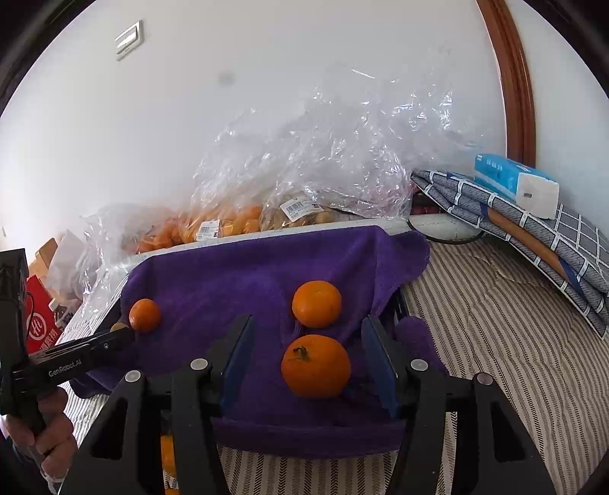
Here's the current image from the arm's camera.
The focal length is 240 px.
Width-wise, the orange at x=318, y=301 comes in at 4 cm.
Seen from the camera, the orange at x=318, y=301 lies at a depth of 18 cm.
